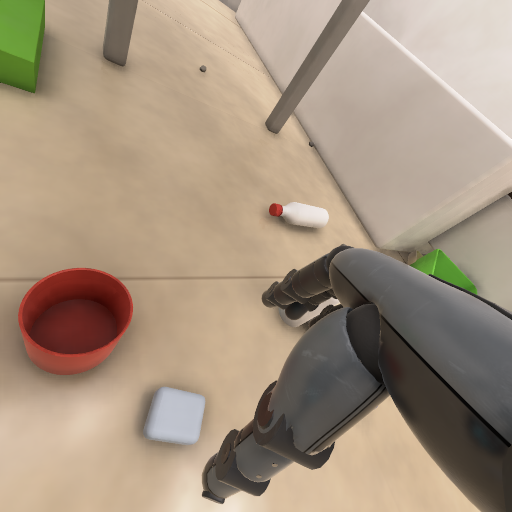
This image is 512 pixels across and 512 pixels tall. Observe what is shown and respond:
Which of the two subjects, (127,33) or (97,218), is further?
(127,33)

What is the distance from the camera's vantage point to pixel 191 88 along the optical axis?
0.803m

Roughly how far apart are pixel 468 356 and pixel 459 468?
21 millimetres

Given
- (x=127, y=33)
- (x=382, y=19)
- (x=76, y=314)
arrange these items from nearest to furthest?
(x=76, y=314), (x=127, y=33), (x=382, y=19)

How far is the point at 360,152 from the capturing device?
0.943m

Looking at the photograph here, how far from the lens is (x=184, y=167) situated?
1.874 ft

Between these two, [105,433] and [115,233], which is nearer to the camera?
[105,433]

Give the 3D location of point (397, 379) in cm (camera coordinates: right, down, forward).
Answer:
(3.4, 3.0, 6.3)

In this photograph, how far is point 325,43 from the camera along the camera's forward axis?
0.753m

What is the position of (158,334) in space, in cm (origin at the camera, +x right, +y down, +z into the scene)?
(-13.0, 10.5, 34.7)

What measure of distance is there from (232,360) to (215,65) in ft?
3.679

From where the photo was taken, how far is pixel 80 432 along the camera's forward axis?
0.256 meters

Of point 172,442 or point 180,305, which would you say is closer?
point 172,442

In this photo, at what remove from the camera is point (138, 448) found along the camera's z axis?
0.272 metres

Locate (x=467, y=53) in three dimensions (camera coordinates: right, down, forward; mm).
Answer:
(1152, -1103, 1417)

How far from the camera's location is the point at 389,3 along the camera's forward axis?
5.827 feet

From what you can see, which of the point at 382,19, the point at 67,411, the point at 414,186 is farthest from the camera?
the point at 382,19

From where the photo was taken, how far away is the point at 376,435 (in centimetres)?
45.0

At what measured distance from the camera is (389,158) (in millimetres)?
859

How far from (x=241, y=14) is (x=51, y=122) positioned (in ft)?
5.844

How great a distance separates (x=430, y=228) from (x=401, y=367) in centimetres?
97.8

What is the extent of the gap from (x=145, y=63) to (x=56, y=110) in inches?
15.47

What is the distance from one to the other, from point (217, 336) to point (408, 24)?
2.301m
